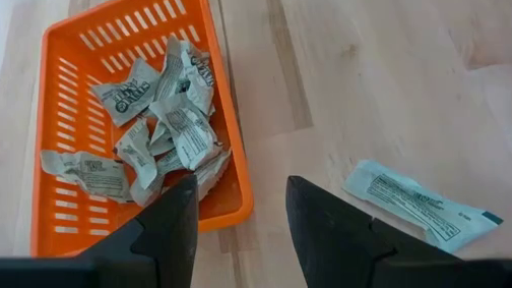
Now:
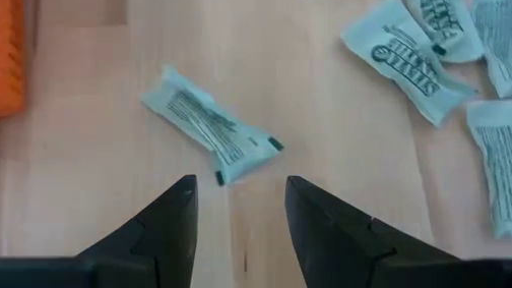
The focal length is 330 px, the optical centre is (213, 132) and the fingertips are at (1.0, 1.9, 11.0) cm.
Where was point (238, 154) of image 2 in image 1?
[454, 230]
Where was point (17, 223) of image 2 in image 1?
out of view
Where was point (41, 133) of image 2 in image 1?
[265, 226]
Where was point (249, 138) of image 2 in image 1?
[459, 214]
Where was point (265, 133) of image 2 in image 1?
[477, 208]
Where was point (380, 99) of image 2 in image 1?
out of view
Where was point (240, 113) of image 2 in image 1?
[444, 192]
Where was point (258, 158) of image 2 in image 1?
[475, 232]
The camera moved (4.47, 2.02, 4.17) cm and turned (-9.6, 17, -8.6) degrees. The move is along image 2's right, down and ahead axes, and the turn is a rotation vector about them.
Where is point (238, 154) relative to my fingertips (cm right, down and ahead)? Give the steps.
Same point in image 1: (454, 230)
Lens distortion: small
Corrected for the turn = (454, 230) rotated by (9.6, -17, 8.6) degrees = (312, 185)
Parallax in x = 312 - 238 = 74 px
Pixels from centre = 312 - 213 = 99 px
Depth = (focal length × move right - pixels from centre × move ahead) / parallax = (330 × 4.47 - 99 × 4.17) / 74 = (1475.1 - 412.83) / 74 = 1062.27 / 74 = 14.4 cm
Right of the camera = (x - centre x) × depth / focal length = (238 - 213) × 14.4 / 330 = 1.1 cm
Down from the camera = (y - centre y) × depth / focal length = (154 - 132) × 14.4 / 330 = 1.0 cm
Offset = (right, down, depth) - fingertips = (1.1, 1.0, 14.4) - (1.0, 1.9, 11.0) = (0.1, -0.9, 3.4) cm
Between the fingers? no
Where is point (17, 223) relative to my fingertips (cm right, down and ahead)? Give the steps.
Same point in image 1: out of view, so can't triangulate
Depth ≈ 13.7 cm
Right of the camera = (x - centre x) × depth / focal length = (17 - 213) × 13.7 / 330 = -8.1 cm
Down from the camera = (y - centre y) × depth / focal length = (223 - 132) × 13.7 / 330 = 3.8 cm
Offset = (right, down, depth) - fingertips = (-8.1, 3.8, 13.7) - (1.0, 1.9, 11.0) = (-9.1, 1.9, 2.7) cm
Between the fingers? no
